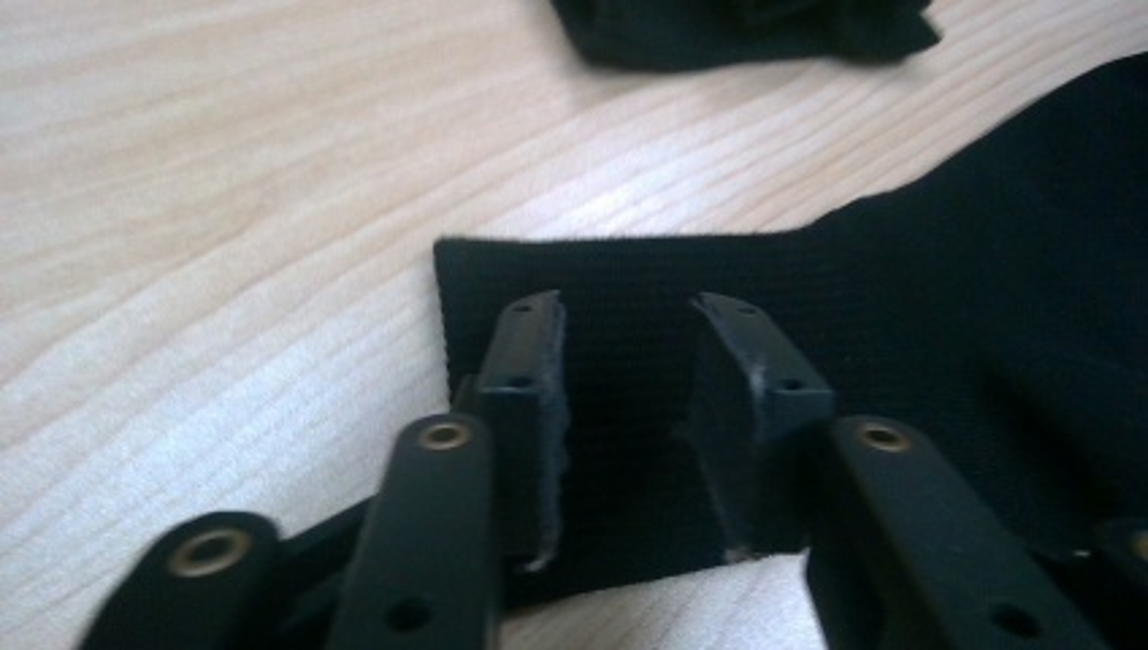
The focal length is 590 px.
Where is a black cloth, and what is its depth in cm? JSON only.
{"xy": [651, 33], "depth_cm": 16.7}
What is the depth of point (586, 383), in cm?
10.6
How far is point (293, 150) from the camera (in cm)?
14.3
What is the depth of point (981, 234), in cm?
15.7
